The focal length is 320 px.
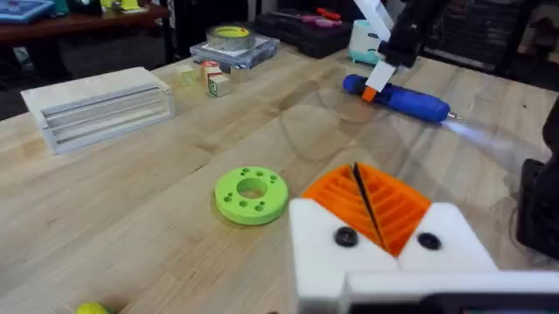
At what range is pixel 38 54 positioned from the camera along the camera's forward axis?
1254mm

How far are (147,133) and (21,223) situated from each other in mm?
203

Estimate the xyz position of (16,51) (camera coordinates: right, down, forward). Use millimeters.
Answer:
(-1938, -811, 2360)

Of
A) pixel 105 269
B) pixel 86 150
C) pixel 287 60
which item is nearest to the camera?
pixel 105 269

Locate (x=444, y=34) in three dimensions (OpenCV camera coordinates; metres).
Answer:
(0.791, -0.596, 1.505)

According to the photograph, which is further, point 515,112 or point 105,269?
point 515,112

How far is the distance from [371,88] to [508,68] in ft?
4.18

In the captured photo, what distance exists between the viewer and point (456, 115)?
2.035 feet

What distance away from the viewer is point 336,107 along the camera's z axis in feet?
2.01

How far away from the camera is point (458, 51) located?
1.50 metres

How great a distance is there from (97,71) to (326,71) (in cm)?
257.4

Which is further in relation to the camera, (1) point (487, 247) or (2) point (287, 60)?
(2) point (287, 60)

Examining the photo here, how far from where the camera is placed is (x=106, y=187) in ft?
1.31

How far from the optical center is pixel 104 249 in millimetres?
328

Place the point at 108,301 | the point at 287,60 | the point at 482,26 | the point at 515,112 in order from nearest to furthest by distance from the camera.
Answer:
1. the point at 108,301
2. the point at 515,112
3. the point at 287,60
4. the point at 482,26

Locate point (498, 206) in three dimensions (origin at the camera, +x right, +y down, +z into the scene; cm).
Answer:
(29.6, 6.2, 42.5)

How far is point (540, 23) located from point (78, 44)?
3.60m

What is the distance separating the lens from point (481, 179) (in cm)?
46.7

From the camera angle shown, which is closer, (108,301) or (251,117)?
(108,301)

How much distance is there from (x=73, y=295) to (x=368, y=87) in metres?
0.54

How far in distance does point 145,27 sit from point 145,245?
382.6cm

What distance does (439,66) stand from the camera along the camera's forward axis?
2.734 feet

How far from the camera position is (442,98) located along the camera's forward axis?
68.0cm
